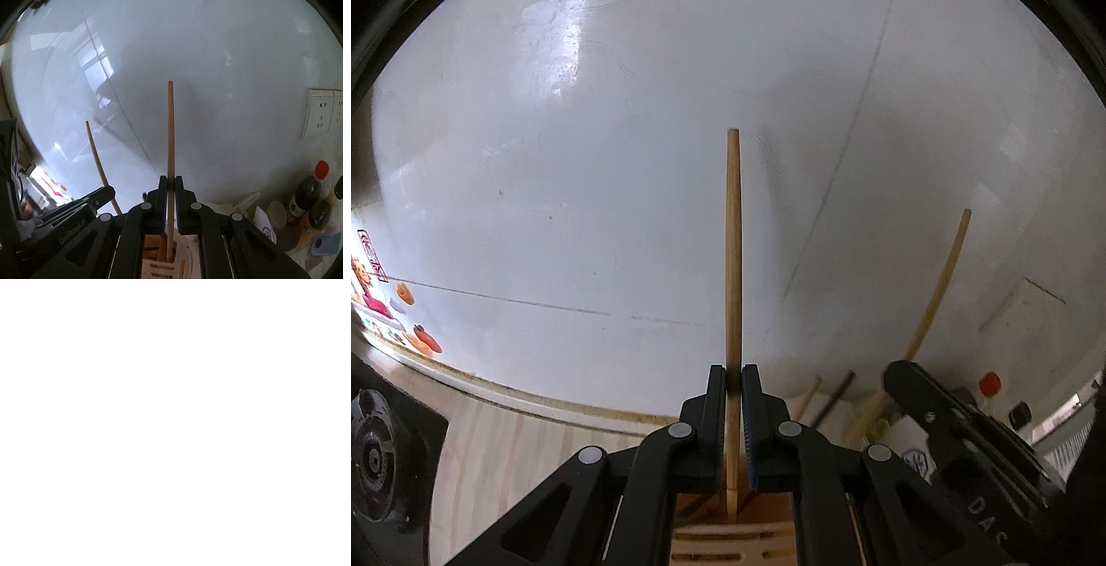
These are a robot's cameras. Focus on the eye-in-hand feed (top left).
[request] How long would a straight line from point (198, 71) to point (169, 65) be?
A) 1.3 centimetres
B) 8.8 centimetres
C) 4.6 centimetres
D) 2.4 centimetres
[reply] D
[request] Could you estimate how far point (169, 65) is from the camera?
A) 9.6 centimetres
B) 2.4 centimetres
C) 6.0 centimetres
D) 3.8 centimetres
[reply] A
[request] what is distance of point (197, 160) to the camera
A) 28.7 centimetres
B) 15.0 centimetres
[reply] B
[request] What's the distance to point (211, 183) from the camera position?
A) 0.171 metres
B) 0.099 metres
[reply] A
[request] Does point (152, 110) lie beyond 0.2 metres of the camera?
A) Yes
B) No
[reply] B
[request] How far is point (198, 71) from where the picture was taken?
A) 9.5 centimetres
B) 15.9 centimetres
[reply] A
